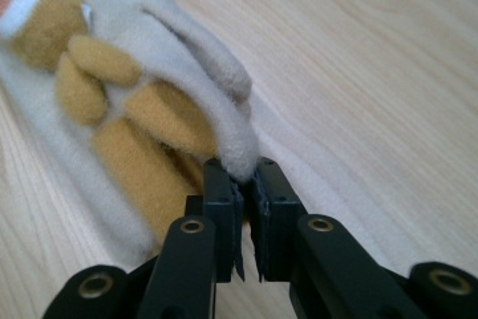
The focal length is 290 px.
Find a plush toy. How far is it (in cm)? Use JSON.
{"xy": [150, 89], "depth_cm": 9.6}
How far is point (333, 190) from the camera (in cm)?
13.7
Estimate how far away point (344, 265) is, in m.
0.056
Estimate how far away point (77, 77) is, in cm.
9.2
